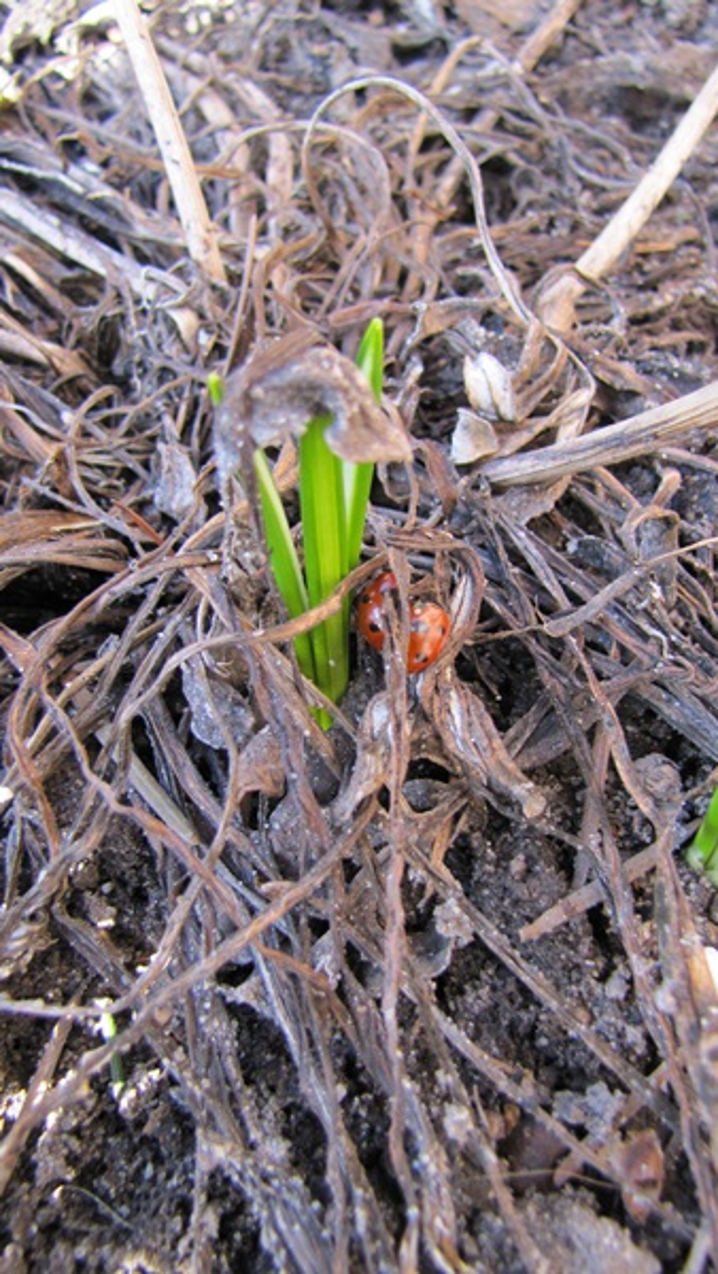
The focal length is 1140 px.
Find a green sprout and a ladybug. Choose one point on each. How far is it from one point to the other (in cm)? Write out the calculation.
Green sprout: at (319, 531), depth ≈ 9.4 cm
Ladybug: at (419, 623), depth ≈ 10.1 cm
Gap across the image ≈ 1.1 cm
Depth gap = 10.1 - 9.4 = 0.7 cm
Straight-line distance = √(gap across the image² + depth gap²) = √(1.1² + 0.7²) = 1.3 cm
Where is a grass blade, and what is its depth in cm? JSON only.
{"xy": [323, 551], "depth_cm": 9.6}
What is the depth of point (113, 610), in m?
0.118
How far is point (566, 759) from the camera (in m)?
0.113
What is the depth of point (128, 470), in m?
0.133
